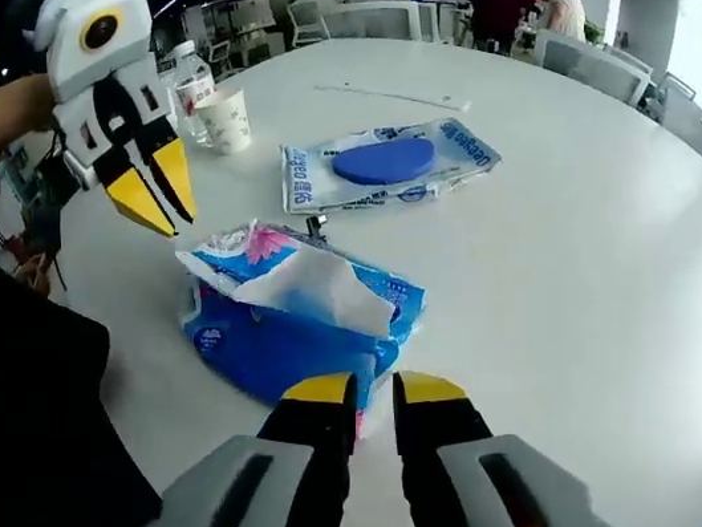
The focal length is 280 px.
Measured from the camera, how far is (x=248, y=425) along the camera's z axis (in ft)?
0.518

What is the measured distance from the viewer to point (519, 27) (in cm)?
154.0

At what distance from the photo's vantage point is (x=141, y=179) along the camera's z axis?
120mm

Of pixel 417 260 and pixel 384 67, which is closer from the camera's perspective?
pixel 417 260

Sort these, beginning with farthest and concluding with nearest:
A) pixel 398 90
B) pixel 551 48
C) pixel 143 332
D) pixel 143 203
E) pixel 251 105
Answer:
pixel 551 48 → pixel 251 105 → pixel 398 90 → pixel 143 332 → pixel 143 203

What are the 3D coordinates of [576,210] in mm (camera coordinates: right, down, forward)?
(246, -55, 230)

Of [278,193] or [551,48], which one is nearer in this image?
[278,193]

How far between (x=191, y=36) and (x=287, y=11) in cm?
226.0

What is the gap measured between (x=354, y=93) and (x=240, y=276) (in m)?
0.427

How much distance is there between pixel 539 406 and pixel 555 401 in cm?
1.4

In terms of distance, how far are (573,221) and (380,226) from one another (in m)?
0.207

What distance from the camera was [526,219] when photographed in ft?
0.757

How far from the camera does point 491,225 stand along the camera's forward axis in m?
0.232

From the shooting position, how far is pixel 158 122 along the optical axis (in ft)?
0.423

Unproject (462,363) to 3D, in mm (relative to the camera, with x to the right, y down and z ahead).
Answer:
(73, 67, 168)

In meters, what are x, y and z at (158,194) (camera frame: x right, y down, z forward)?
(-0.285, -0.095, 0.333)

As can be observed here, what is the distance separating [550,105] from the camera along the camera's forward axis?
1.300ft

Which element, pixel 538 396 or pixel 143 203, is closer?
pixel 143 203

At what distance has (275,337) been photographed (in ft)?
0.532

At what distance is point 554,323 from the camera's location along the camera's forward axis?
0.558 ft

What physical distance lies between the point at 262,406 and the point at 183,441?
7.6cm

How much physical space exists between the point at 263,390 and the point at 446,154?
280 millimetres

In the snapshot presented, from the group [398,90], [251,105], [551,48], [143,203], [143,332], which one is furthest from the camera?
[551,48]
